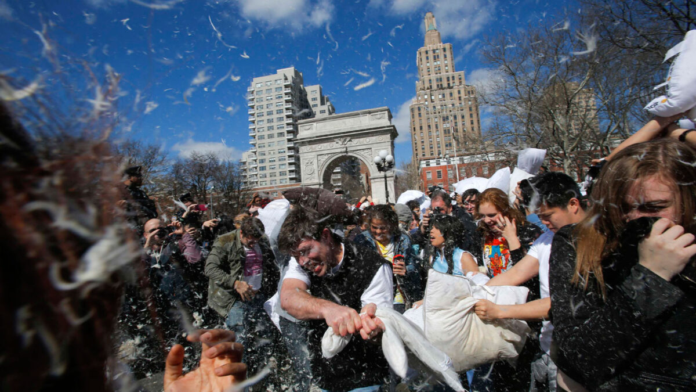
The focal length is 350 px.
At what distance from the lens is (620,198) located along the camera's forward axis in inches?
51.9

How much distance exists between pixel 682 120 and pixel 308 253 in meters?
2.28

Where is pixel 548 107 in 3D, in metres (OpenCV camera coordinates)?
(9.26, -4.10, 16.27)

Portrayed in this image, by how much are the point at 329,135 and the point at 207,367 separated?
32199mm

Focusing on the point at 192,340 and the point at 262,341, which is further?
the point at 262,341

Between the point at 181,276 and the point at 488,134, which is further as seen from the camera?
the point at 488,134

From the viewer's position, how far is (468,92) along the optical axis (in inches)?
813

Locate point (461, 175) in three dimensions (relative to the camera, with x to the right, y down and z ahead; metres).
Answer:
(12.78, -2.29, 39.69)

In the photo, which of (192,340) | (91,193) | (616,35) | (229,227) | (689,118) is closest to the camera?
(91,193)

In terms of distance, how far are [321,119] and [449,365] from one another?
3268 cm

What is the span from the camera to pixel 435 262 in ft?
12.1

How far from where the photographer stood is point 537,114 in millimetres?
17234

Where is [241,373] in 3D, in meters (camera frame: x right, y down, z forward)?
(-0.38, 0.63, 1.24)

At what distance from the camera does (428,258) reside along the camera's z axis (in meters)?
3.86

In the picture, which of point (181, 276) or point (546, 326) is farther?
point (181, 276)

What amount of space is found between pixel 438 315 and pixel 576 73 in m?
17.4

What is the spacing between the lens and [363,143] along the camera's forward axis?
3225 centimetres

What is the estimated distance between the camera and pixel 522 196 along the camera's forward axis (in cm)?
272

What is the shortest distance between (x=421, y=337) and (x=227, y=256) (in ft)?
9.74

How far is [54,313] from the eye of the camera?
1.73 ft

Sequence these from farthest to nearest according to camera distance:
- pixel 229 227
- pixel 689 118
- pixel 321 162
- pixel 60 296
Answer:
1. pixel 321 162
2. pixel 229 227
3. pixel 689 118
4. pixel 60 296

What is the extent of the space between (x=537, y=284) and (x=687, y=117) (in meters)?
1.40

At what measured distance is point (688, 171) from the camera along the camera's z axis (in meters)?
1.24
